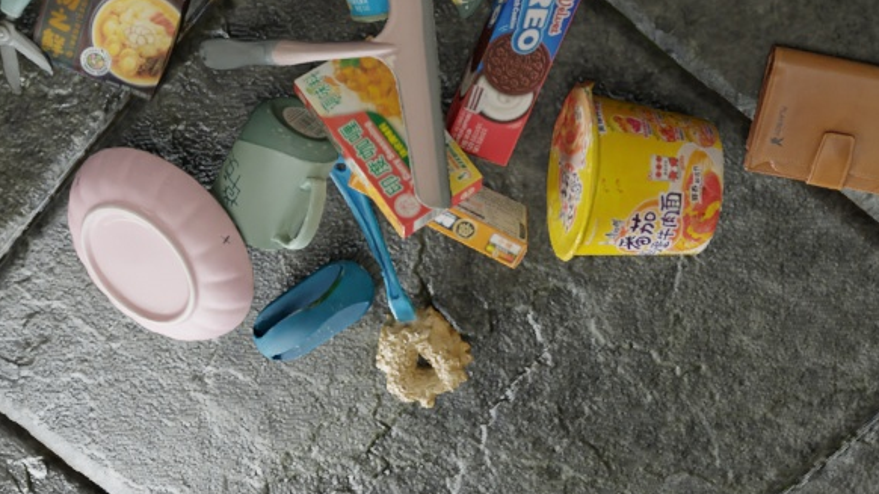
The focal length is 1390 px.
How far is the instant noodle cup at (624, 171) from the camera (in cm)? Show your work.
Edge pixels: (547, 171), (724, 171)
Physical span parallel to the image plane: about 14.0 cm
Span in pixels = 724 - 547 = 177 px
Distance from the camera = focal length * physical span / span in pixels = 1390 * 14.0 / 177 = 109.9 cm
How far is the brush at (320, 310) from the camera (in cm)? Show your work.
Edge pixels: (257, 350), (370, 273)
Physical span parallel to the image plane: about 11.7 cm
Span in pixels = sqrt((370 - 257)^2 + (350 - 273)^2) = 137 px
Distance from the camera = focal length * physical span / span in pixels = 1390 * 11.7 / 137 = 118.7 cm
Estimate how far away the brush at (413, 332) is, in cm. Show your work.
Edge pixels: (330, 174), (467, 376)
Physical span parallel to the image plane: about 21.2 cm
Span in pixels = sqrt((467 - 330)^2 + (376 - 174)^2) = 244 px
Distance from the camera = focal length * physical span / span in pixels = 1390 * 21.2 / 244 = 120.8 cm
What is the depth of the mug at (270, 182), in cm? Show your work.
Edge pixels: (277, 97), (277, 250)
Physical span parallel to the image plane: about 12.7 cm
Span in pixels = 250 - 97 = 153 px
Distance from the camera = focal length * physical span / span in pixels = 1390 * 12.7 / 153 = 115.4 cm
